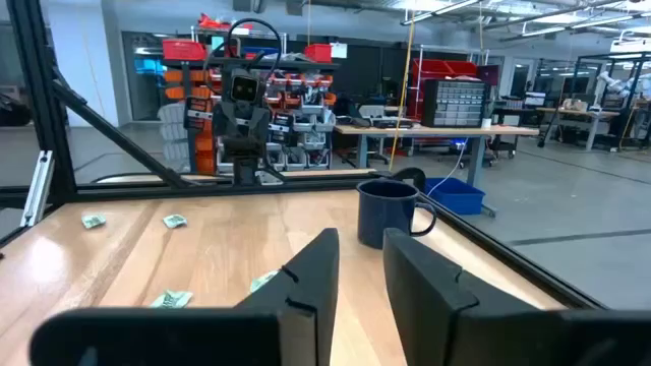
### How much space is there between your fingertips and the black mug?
0.391 m.

